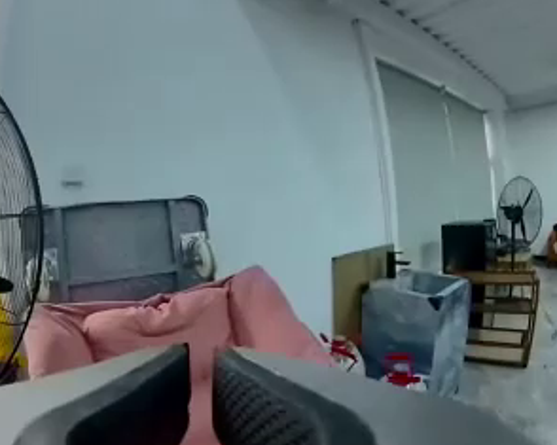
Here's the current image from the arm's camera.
For the spot at (x=408, y=194) versus the pink seat located at (x=158, y=322), the deeper object is the spot at (x=408, y=194).
Weighing the spot at (x=12, y=69) against the spot at (x=334, y=286) for camera distance, the nearer is the spot at (x=12, y=69).
Looking through the camera, the spot at (x=228, y=231) is about 135 cm away.
The spot at (x=425, y=124) has a depth from the camera of 300 cm.
The range from the camera to the spot at (x=141, y=165) is 109 cm.
The distance from the spot at (x=381, y=99) to the pink seat located at (x=158, y=322) is 223 cm.
In the real scene, the spot at (x=425, y=124) and the spot at (x=334, y=286) are separated by 225 cm, point to point.
Relative to the camera, the spot at (x=381, y=99) sits at a depth of 215 cm.
